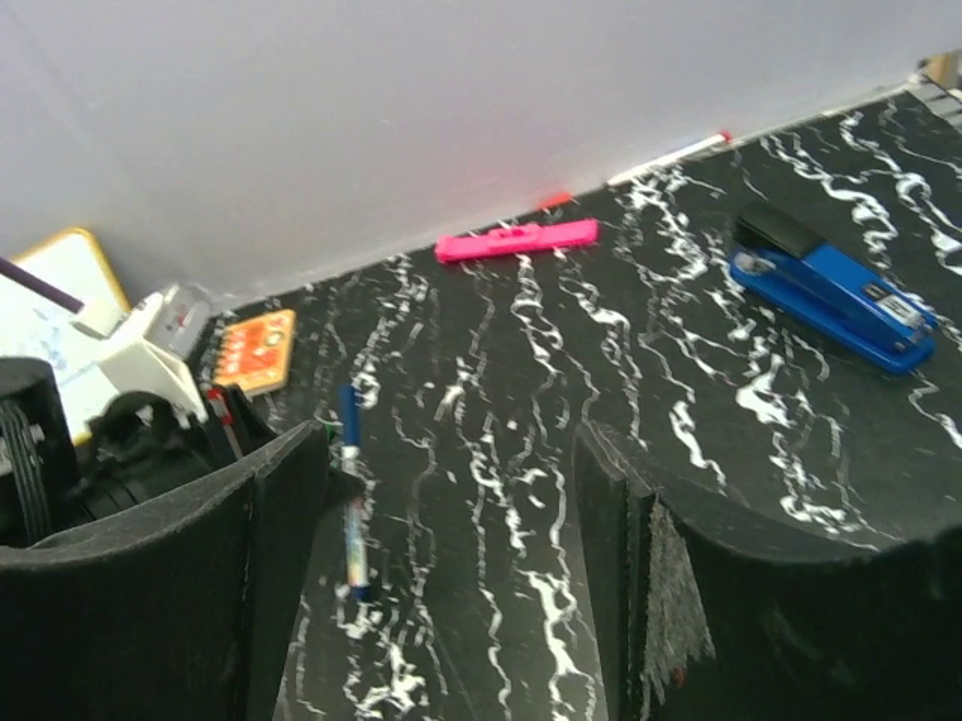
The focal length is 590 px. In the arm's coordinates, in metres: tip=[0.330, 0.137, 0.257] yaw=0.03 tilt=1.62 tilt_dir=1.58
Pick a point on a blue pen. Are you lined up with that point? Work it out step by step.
Blue pen: pixel (358, 582)
Going straight down, the gripper lands at: (620, 678)
Error right in the picture ≈ -0.160 m
Error up in the picture ≈ 0.073 m
Picture right, in the arm's axes = (cos(yaw), sin(yaw)) = (cos(0.03), sin(0.03)) = (1.000, 0.030)
Picture up, in the arm's axes = (-sin(yaw), cos(yaw)) = (-0.030, 1.000)
Move = error right * picture right + error up * picture up = -0.160 * (1.000, 0.030) + 0.073 * (-0.030, 1.000) = (-0.162, 0.068) m
Target = tip + move = (0.330, 0.137) + (-0.162, 0.068) = (0.168, 0.205) m
Length of the move = sqrt((-0.162)^2 + 0.068^2) = 0.176 m
Lined up (within 0.02 m)? 0.176 >= 0.02, so no
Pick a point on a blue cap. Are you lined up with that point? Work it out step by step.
Blue cap: pixel (352, 427)
Going straight down, the gripper lands at: (620, 678)
Error right in the picture ≈ -0.181 m
Error up in the picture ≈ 0.204 m
Picture right, in the arm's axes = (cos(yaw), sin(yaw)) = (cos(0.03), sin(0.03)) = (1.000, 0.030)
Picture up, in the arm's axes = (-sin(yaw), cos(yaw)) = (-0.030, 1.000)
Move = error right * picture right + error up * picture up = -0.181 * (1.000, 0.030) + 0.204 * (-0.030, 1.000) = (-0.187, 0.199) m
Target = tip + move = (0.330, 0.137) + (-0.187, 0.199) = (0.143, 0.336) m
Length of the move = sqrt((-0.187)^2 + 0.199^2) = 0.273 m
Lined up (within 0.02 m)? 0.273 >= 0.02, so no
